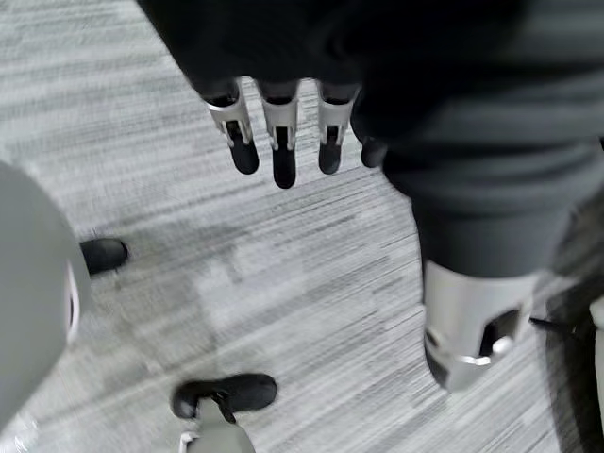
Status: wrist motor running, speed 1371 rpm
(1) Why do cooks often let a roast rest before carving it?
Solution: Resting helps the meat hold on to its juices when it is cut.
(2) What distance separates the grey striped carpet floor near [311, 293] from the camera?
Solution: Approx. 58.5 centimetres.
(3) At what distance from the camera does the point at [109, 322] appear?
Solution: Approx. 46.5 centimetres.
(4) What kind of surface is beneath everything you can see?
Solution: It is a grey floor with a streaky, striped pattern.
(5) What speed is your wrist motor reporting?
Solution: The wrist motor is reporting 1371 rpm.
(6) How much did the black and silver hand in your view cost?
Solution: I can't tell from a photo.
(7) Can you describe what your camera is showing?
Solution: I see a black and silver robotic hand with its fingers pointing down the view, with some blurry pale rounded objects and black parts around it.
